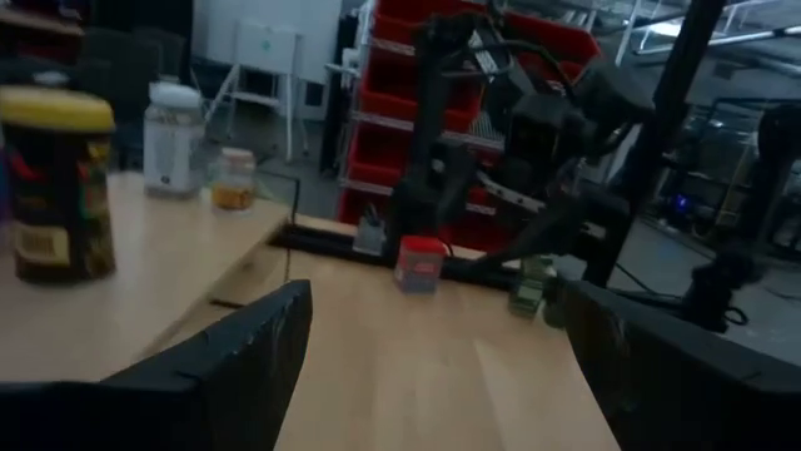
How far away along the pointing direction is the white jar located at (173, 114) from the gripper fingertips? 11.7 inches.
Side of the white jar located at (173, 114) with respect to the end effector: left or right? Left.
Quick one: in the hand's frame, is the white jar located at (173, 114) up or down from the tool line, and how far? 1.1 inches up.
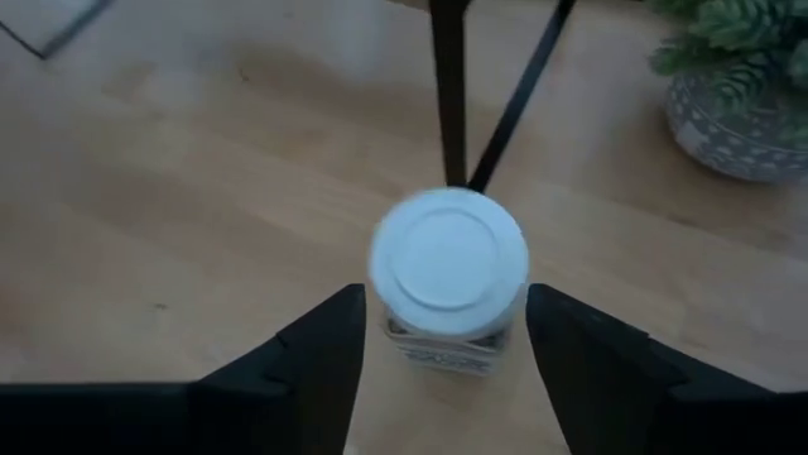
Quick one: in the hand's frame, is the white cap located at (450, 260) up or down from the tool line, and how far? 0.4 inches up.
